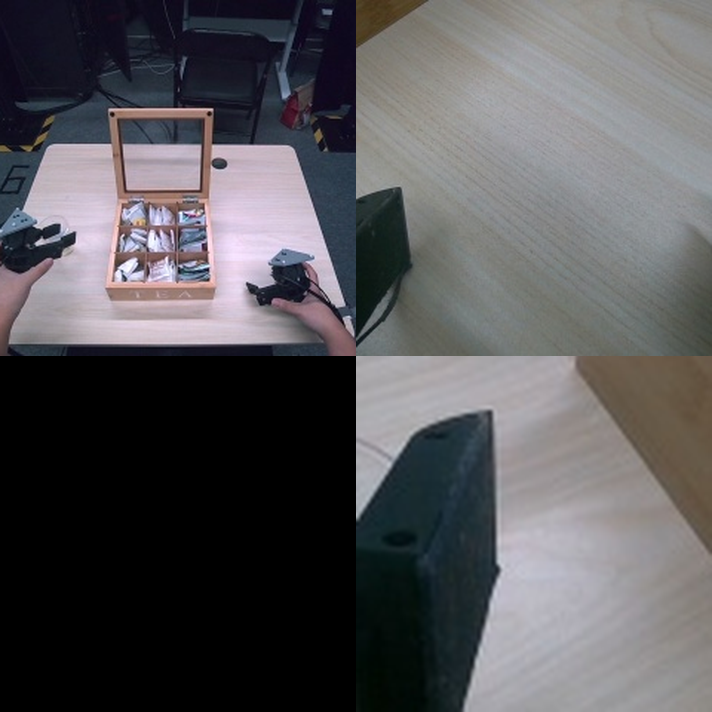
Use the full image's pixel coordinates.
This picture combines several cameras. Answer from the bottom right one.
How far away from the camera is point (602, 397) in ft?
0.960

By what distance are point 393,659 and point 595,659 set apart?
6.58 inches

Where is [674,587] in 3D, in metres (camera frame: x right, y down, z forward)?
(0.046, 0.017, 0.254)

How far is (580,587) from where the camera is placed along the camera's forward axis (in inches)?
9.93

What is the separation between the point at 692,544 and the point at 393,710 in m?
0.195

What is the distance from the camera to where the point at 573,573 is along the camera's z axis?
0.255 meters

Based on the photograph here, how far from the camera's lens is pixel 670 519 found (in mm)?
268

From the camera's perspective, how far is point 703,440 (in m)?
0.240

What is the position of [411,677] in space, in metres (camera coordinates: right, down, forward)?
(-0.012, 0.014, 0.078)

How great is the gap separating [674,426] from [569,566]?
0.057 meters

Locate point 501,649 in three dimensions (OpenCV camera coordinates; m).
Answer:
(-0.009, 0.034, 0.240)

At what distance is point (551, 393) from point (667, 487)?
0.060 m

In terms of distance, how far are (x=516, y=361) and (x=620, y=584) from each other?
0.104 meters

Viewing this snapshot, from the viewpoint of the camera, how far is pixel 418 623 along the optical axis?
0.250ft

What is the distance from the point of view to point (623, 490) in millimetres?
274

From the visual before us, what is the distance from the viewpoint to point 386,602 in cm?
7.6

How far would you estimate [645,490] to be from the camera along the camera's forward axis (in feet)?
0.900
